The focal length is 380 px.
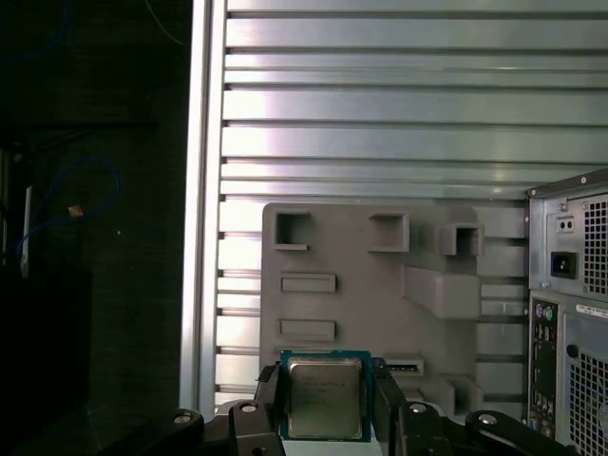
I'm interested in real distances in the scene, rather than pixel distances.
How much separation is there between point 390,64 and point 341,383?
352 millimetres

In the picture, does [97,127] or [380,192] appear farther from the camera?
[97,127]

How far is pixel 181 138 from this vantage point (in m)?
1.281

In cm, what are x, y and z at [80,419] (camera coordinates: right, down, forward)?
(-75.7, 63.2, 125.5)

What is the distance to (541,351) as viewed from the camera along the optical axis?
35.0 centimetres

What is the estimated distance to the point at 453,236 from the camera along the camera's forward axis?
340mm

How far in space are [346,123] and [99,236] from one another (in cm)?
116.6

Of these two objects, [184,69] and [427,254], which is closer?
[427,254]

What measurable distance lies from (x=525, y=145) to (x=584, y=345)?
0.203 meters

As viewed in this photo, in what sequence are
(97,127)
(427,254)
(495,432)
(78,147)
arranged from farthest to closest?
(78,147), (97,127), (427,254), (495,432)

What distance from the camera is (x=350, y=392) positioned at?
148mm

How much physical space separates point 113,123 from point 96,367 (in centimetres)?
82.6

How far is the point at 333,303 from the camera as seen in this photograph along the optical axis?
1.251ft

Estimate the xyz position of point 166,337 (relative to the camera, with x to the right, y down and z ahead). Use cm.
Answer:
(-46.1, 35.2, 125.2)

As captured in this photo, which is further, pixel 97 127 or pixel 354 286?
pixel 97 127

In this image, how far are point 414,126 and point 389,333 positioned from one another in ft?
0.709

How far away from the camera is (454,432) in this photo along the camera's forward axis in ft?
0.350

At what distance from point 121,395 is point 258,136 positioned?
3.981 ft

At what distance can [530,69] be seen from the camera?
1.279 ft

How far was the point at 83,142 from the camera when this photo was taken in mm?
1298

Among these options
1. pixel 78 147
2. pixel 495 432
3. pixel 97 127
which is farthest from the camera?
pixel 78 147

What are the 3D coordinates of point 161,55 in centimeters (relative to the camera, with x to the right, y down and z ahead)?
(-50.0, -61.7, 129.8)

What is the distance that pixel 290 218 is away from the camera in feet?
1.268
